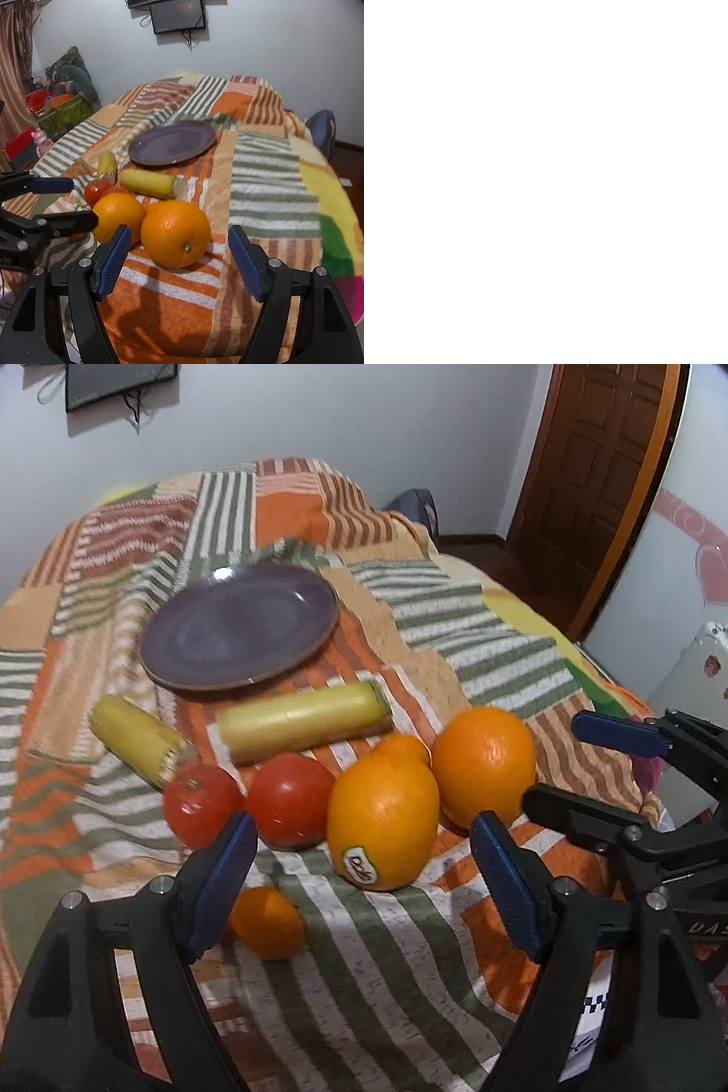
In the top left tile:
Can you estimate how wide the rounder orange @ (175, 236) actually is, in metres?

0.066 m.

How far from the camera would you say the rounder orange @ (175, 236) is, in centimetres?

14.0 cm.

